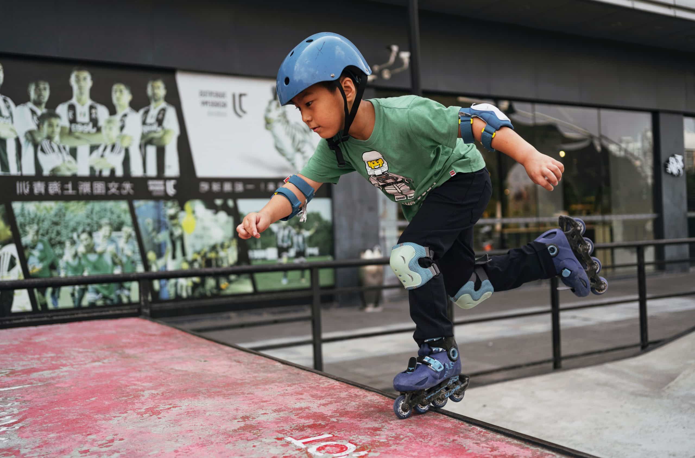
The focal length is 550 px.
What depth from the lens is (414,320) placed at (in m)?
1.94

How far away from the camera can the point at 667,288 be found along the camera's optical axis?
10750 mm

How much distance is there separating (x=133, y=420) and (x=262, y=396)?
17.1 inches

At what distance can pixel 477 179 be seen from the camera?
221 cm

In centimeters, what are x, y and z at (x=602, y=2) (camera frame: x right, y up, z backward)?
(470, 418, -1022)

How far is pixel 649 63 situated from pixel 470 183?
47.0 ft

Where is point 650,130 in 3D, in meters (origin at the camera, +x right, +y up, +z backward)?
(7.82, 2.54, -14.30)

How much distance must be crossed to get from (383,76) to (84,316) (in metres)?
7.06

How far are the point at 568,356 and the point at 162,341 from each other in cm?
338

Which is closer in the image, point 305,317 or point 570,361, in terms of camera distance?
point 305,317

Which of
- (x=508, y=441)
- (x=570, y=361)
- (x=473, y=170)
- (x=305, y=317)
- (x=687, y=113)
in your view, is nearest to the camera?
(x=508, y=441)

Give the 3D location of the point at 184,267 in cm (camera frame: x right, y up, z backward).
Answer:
(-244, -58, -828)

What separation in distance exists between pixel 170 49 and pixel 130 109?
43.0 inches

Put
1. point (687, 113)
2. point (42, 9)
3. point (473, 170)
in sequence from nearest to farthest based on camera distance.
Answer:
point (473, 170) → point (42, 9) → point (687, 113)

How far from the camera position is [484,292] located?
231cm

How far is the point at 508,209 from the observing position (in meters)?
11.9

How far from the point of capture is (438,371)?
186 cm

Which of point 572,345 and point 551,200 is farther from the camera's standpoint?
point 551,200

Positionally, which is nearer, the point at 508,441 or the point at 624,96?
the point at 508,441

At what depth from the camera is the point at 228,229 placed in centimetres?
873

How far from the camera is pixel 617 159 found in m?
13.8

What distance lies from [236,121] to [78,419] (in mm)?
7490

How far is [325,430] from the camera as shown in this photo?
1571mm
